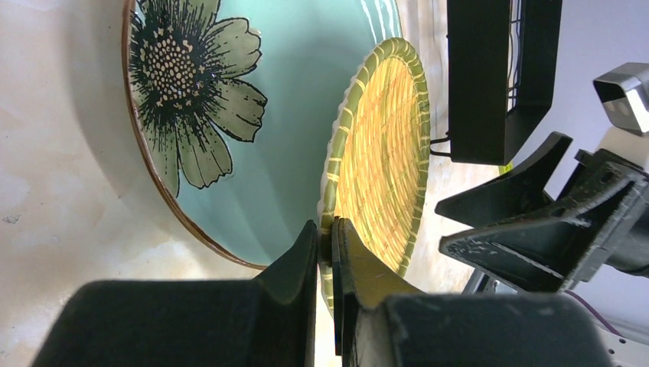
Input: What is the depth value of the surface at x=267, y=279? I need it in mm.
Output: 83 millimeters
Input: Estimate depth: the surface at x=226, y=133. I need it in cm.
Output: 16 centimeters
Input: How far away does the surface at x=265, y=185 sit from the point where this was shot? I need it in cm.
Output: 19 centimeters
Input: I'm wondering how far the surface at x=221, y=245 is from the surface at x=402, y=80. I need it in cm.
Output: 16 centimeters
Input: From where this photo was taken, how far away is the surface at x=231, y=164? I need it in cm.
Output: 17 centimeters
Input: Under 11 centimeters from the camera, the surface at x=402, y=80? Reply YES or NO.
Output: NO
